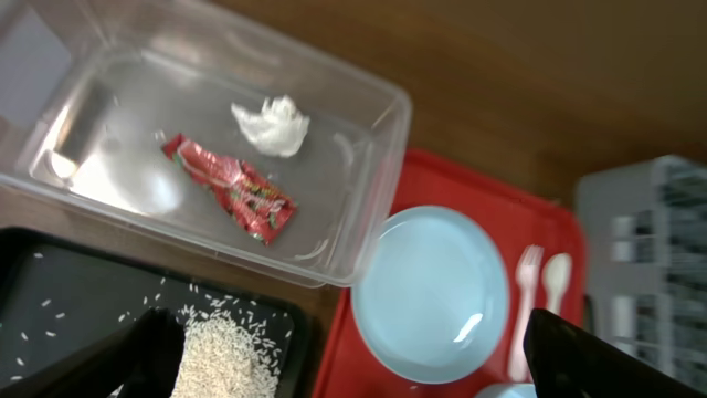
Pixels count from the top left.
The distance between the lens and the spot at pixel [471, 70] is 49 centimetres.
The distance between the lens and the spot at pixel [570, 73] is 52 centimetres.
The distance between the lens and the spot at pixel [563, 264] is 44 centimetres.
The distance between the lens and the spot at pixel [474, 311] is 41 centimetres.
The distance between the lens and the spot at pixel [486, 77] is 49 centimetres.
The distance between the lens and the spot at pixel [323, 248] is 37 centimetres.
